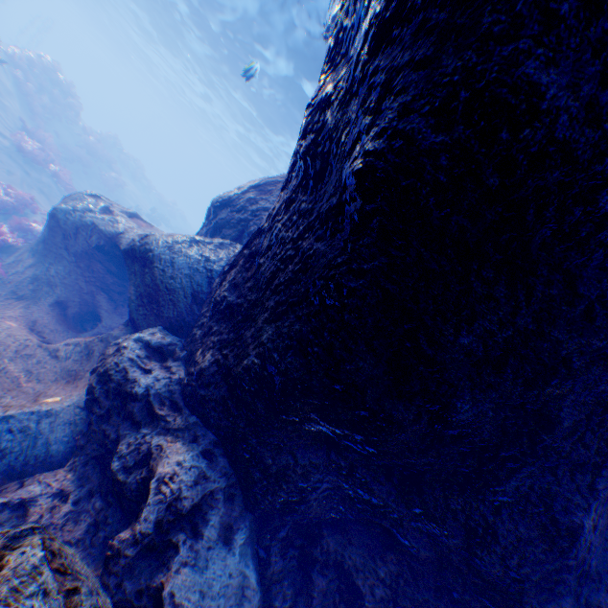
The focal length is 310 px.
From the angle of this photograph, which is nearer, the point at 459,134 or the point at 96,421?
the point at 459,134

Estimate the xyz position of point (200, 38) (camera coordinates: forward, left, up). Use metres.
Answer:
(21.64, 7.28, 18.71)

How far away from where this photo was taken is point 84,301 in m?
7.28

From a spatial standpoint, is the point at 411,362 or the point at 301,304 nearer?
the point at 411,362

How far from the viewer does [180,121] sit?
2409 inches

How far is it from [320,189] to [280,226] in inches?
22.3

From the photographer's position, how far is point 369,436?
234cm

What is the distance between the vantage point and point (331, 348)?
2.09 metres

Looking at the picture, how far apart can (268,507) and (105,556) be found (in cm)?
150

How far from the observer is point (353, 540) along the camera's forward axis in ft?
10.8

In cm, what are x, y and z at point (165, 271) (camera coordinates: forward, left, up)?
(477, 216, 50)

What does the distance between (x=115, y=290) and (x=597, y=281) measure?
846cm

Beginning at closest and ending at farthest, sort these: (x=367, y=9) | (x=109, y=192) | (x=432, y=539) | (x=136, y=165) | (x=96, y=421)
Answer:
(x=367, y=9) → (x=432, y=539) → (x=96, y=421) → (x=109, y=192) → (x=136, y=165)

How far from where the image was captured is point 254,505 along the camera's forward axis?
3215mm

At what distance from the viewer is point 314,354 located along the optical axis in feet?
7.09

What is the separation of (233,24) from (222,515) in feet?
73.9

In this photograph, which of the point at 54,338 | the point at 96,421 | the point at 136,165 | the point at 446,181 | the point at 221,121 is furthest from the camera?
the point at 221,121

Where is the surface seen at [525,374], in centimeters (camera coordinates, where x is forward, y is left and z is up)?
(177, -127, -41)

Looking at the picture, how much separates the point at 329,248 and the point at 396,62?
992 mm

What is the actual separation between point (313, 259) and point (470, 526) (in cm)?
237

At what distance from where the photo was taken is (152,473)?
2.86 meters

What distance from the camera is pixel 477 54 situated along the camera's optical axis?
1.16m

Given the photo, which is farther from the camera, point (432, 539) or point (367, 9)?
point (432, 539)
